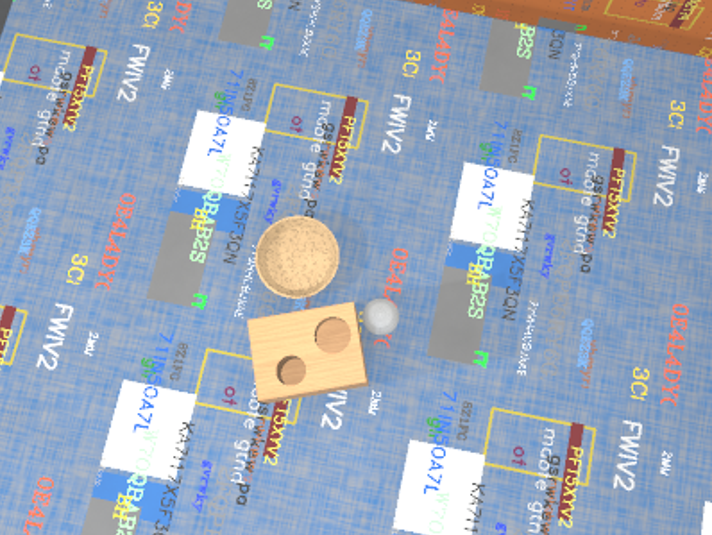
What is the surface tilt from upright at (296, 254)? approximately 90 degrees
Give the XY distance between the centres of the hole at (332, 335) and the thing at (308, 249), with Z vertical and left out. approximately 11.1 centimetres
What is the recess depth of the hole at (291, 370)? approximately 4.2 centimetres
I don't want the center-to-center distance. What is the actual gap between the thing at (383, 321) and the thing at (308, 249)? approximately 5.2 centimetres
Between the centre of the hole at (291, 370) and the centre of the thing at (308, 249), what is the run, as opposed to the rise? approximately 13.8 centimetres
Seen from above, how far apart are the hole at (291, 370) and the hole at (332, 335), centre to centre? approximately 5.9 centimetres
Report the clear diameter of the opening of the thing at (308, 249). approximately 9.5 centimetres
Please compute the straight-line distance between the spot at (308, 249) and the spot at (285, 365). approximately 14.5 centimetres
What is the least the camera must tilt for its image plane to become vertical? approximately 79 degrees
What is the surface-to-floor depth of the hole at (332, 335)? approximately 2.1 centimetres
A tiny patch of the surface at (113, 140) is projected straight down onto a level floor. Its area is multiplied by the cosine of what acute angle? approximately 0 degrees
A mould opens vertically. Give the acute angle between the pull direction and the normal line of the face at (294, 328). approximately 0 degrees
